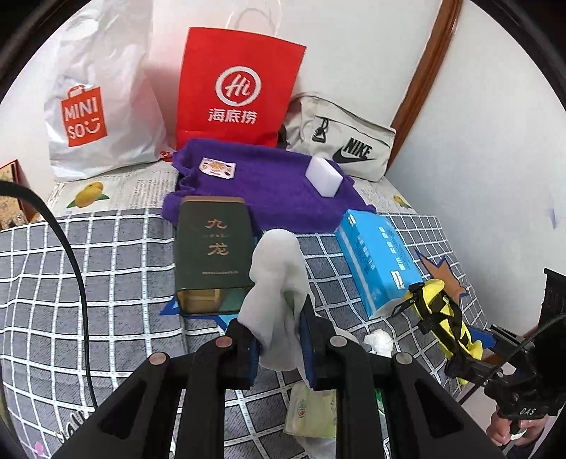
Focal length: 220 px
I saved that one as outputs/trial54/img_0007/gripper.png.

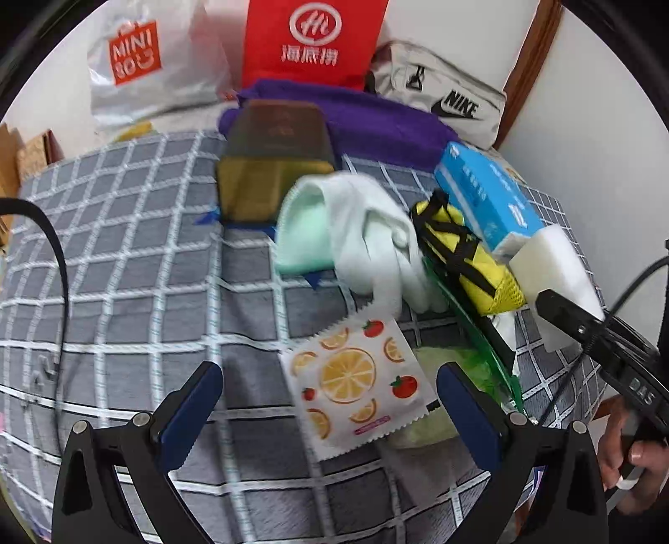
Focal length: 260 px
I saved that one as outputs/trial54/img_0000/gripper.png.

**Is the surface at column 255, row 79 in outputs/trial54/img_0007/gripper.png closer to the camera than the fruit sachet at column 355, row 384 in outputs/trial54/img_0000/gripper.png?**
Nope.

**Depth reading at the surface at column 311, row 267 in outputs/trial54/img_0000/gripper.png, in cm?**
16.0 cm.

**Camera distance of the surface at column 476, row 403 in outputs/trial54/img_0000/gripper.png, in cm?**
7.2 cm.

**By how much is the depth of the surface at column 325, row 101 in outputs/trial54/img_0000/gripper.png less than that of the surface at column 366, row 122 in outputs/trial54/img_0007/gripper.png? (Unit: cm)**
12.5 cm.

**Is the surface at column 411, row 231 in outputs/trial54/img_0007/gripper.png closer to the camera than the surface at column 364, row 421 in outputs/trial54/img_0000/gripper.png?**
Nope.

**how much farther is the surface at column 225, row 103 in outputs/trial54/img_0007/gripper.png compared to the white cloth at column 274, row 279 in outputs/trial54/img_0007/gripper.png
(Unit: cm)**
25.0 cm.

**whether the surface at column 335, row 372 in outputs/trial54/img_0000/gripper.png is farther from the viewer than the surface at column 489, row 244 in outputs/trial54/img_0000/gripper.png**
Nope.

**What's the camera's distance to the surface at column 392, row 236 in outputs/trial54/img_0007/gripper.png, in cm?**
29.9 cm.

